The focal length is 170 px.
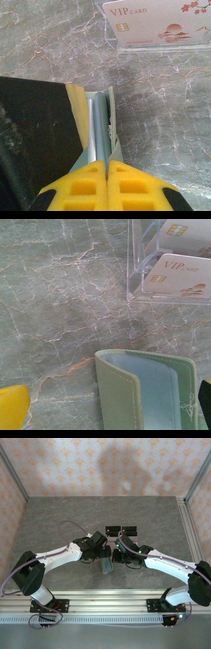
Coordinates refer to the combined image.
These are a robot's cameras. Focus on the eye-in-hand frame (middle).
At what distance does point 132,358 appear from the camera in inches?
5.56

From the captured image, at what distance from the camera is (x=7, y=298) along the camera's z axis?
0.139m

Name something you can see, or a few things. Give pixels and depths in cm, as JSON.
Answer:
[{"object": "wallet", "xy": [148, 390], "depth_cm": 13.0}]

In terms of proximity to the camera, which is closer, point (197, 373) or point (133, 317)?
point (133, 317)

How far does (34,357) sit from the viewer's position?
14.8 cm

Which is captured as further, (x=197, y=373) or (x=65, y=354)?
(x=197, y=373)

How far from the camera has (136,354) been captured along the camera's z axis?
14.8 cm

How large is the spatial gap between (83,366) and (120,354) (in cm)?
3.5

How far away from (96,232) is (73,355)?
111mm

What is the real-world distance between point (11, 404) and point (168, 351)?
145mm

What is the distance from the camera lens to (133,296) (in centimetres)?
16.0

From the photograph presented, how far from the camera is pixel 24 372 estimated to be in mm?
147

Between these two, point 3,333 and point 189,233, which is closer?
point 189,233

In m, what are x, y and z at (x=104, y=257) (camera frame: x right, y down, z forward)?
(-0.001, -0.060, 0.154)

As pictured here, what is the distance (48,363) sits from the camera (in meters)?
0.151

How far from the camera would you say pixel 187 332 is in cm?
18.0

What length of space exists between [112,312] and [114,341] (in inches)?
1.06

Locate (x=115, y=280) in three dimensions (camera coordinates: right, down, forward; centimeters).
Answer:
(0.9, -4.0, 15.8)
